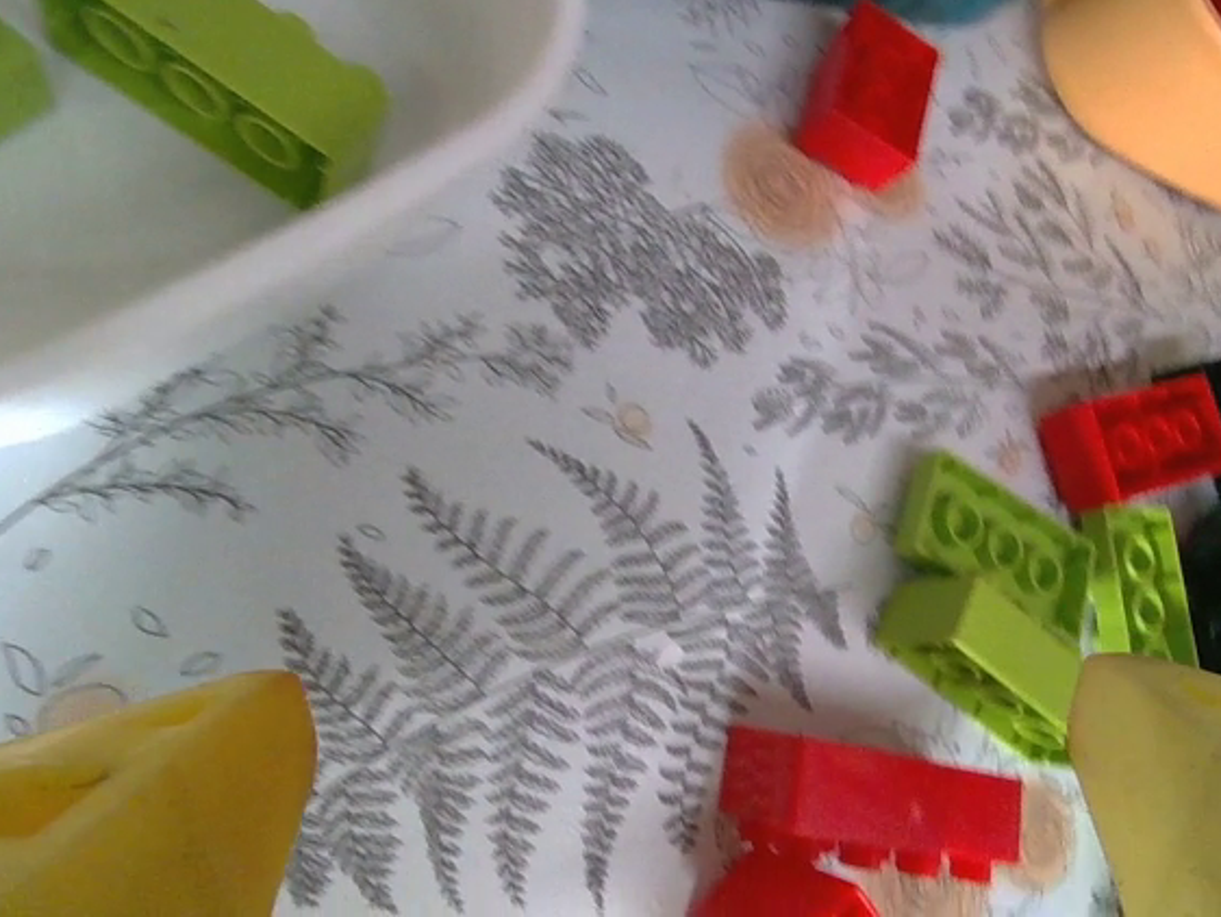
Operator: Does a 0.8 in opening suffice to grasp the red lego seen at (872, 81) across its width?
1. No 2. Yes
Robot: 1. No
